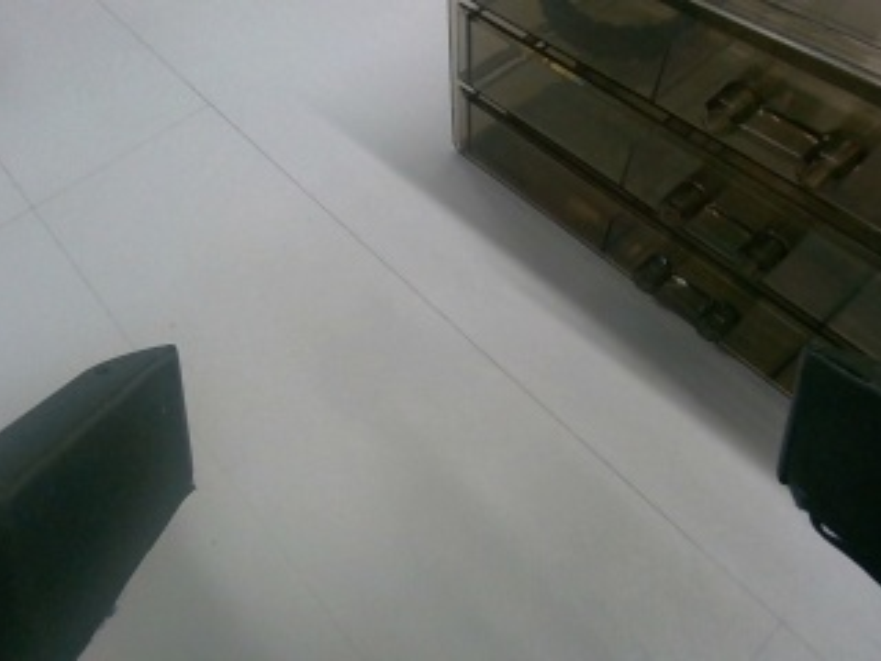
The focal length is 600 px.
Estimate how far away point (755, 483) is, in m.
0.181
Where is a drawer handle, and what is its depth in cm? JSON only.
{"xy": [830, 152], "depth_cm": 12.9}
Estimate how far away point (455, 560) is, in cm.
17.6
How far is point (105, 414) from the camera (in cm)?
7.1
